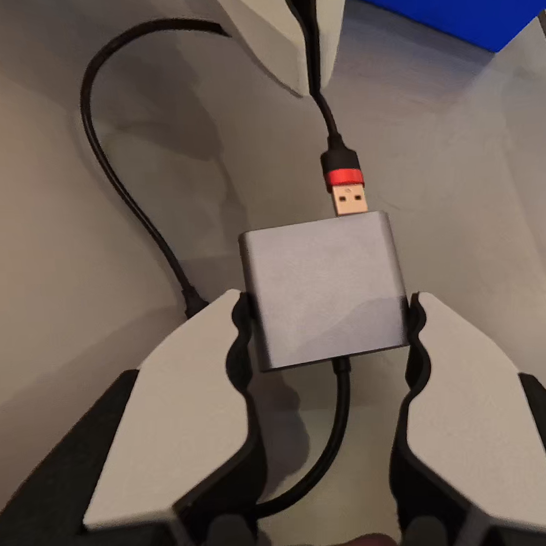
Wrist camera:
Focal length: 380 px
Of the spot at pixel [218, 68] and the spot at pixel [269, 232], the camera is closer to the spot at pixel [269, 232].
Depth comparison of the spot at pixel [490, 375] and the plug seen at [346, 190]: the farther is the plug seen at [346, 190].
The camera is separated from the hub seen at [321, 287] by 135 mm.
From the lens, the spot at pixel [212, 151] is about 224 mm away.
